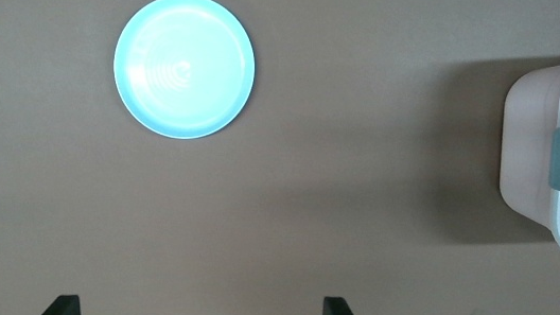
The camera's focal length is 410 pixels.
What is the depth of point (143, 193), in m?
0.587
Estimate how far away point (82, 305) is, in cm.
61.7
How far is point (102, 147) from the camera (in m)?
0.578
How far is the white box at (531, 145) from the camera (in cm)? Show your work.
Real size ≈ 18.3 cm
Edges: (531, 72), (531, 220)
Size in the image = 220 - 72 = 148 px
Depth = focal length × real size / size in the image = 410 × 18.3 / 148 = 50.7 cm
